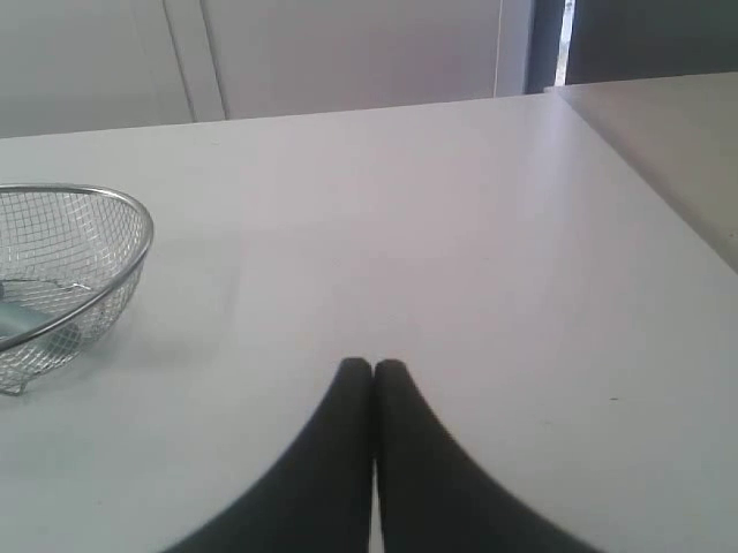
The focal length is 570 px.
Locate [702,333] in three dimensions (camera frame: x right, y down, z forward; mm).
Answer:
(211, 52, 362)

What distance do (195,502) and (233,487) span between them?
1.9cm

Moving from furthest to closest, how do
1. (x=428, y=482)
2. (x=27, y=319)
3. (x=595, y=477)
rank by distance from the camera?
1. (x=27, y=319)
2. (x=595, y=477)
3. (x=428, y=482)

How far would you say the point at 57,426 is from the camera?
0.333m

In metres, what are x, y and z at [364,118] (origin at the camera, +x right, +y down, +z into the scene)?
(-0.004, -0.165, 0.704)

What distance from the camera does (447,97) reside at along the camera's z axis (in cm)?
116.3

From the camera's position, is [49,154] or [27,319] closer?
[27,319]

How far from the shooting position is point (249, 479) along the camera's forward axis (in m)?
0.296

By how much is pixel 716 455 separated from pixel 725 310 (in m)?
0.124

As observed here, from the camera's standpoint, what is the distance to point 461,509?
67 millimetres

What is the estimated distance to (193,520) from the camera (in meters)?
0.280

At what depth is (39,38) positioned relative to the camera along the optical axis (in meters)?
1.026

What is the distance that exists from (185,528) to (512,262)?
0.933 ft

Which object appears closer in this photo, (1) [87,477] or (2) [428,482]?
(2) [428,482]

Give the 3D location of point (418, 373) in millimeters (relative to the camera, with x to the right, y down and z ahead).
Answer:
(31, 75, 348)

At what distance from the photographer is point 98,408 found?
0.343 m

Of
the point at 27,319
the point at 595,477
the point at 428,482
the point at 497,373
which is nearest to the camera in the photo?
the point at 428,482

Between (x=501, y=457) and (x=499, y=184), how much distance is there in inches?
11.87

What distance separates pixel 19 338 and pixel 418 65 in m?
0.961

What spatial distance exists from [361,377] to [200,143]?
61.6 cm

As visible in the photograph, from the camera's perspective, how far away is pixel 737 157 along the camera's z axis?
0.562 metres

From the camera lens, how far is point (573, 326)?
1.227ft

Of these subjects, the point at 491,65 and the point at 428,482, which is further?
the point at 491,65
